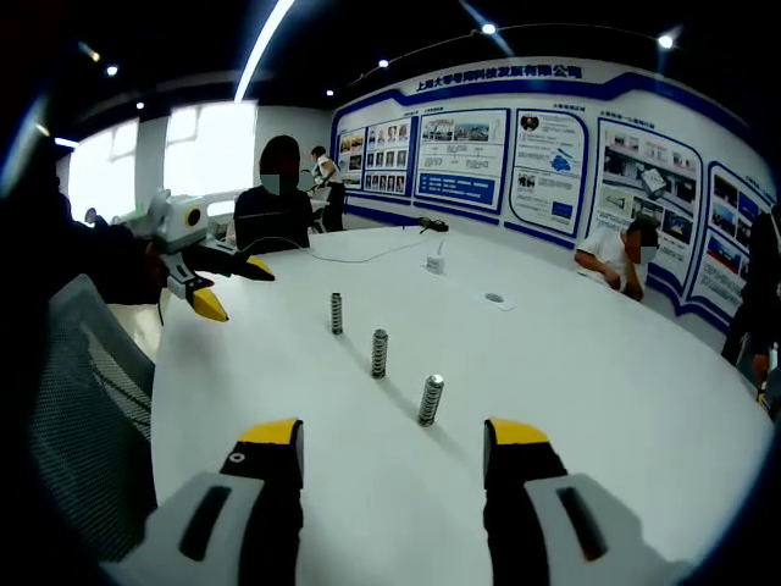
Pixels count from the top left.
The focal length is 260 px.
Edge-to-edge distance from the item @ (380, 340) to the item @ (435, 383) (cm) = 6.8 centimetres
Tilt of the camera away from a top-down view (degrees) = 66 degrees
